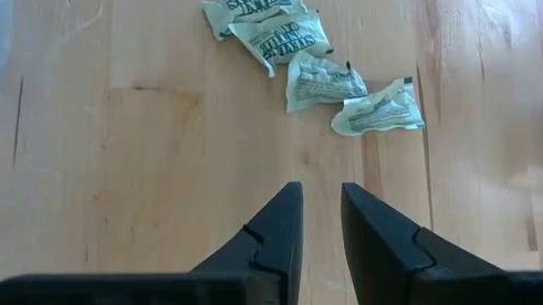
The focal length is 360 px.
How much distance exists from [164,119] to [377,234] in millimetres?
131

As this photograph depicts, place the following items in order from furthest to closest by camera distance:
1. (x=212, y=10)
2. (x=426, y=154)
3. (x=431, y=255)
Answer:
(x=426, y=154)
(x=212, y=10)
(x=431, y=255)

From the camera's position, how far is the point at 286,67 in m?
0.195

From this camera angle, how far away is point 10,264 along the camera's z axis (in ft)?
0.503

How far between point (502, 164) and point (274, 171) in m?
0.160

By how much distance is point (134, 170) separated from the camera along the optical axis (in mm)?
170

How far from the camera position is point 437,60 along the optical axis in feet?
0.747

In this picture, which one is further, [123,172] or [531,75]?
[531,75]

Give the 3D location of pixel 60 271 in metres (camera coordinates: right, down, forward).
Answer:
(-0.088, 0.050, 0.157)

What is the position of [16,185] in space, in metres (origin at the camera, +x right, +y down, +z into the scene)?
(-0.106, 0.013, 0.157)

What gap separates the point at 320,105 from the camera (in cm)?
20.0

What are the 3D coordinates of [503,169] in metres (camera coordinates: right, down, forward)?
(0.156, 0.012, 0.232)

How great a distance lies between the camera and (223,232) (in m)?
0.178

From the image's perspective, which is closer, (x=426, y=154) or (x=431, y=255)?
(x=431, y=255)

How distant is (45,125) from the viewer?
0.163m

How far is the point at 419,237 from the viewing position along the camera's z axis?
0.230ft

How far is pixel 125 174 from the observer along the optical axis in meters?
0.169

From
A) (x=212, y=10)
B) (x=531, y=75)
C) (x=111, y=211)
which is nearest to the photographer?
(x=111, y=211)

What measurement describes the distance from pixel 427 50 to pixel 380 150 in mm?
78

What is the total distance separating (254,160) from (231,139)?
0.052ft

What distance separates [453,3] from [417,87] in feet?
0.240

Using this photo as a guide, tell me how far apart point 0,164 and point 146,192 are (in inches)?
2.30

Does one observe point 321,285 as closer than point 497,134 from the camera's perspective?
Yes
